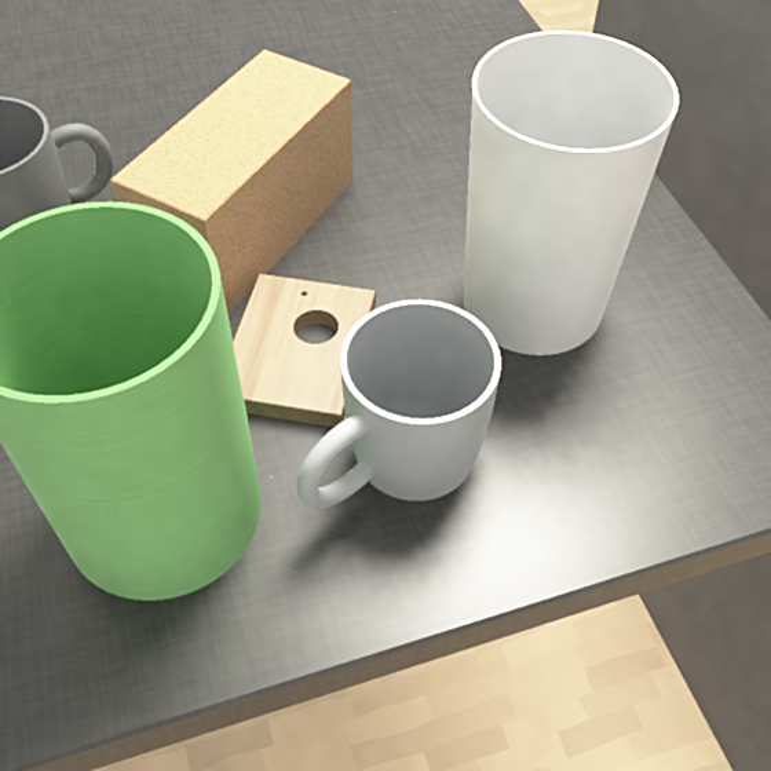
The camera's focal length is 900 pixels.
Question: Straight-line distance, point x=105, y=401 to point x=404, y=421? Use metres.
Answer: 0.139

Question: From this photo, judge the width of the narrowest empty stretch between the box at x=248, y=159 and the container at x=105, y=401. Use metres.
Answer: 0.080

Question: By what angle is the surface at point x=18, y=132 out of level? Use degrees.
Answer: 89

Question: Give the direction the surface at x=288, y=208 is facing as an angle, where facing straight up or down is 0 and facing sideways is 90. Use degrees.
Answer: 90

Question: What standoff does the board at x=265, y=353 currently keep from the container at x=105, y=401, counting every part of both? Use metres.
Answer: 0.017

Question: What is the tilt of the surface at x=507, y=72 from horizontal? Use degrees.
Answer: 88

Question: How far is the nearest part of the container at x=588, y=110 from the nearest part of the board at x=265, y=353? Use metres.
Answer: 0.053

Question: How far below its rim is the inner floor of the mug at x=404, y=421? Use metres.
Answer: 0.071

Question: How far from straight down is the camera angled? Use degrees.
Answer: 38

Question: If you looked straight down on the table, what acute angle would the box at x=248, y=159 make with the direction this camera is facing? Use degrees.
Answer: 30

